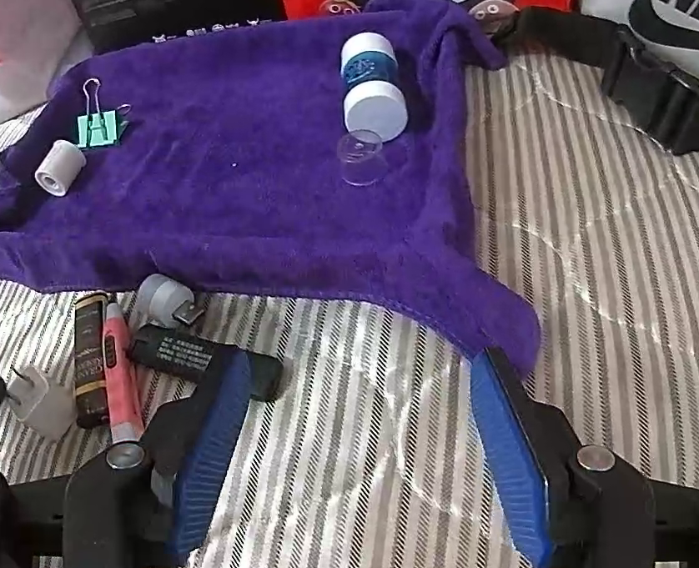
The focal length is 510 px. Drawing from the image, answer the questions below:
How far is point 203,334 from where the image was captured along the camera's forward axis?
248 millimetres

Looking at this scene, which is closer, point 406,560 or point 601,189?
point 406,560

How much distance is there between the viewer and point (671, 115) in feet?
0.778

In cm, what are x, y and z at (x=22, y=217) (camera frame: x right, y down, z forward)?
(-24.3, -4.3, 32.3)

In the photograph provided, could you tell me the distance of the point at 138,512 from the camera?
0.071 metres

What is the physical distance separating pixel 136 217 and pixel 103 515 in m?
0.266

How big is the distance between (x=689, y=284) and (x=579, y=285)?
0.057m

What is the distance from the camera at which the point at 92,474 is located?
0.073 m

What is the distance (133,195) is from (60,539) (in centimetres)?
28.2

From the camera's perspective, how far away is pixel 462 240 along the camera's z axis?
8.59 inches

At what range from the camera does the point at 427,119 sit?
29.2cm

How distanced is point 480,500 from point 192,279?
0.560ft

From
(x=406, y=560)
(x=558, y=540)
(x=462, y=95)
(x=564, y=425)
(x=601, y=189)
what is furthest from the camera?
(x=462, y=95)

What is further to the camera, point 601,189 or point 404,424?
point 601,189

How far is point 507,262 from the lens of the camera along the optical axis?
23.7 cm

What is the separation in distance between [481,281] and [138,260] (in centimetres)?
16.7

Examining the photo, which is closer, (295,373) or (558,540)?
(558,540)

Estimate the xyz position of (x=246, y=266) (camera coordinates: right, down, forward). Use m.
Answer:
(-0.047, -0.008, 0.230)

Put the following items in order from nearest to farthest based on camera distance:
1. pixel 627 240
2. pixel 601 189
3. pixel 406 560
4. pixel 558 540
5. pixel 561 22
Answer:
pixel 558 540, pixel 406 560, pixel 627 240, pixel 601 189, pixel 561 22

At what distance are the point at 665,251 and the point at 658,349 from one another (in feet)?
0.179

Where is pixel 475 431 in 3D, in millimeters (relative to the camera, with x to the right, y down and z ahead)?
(50, 60, 196)

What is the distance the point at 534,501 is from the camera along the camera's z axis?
7.4 centimetres

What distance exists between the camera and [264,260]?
224mm
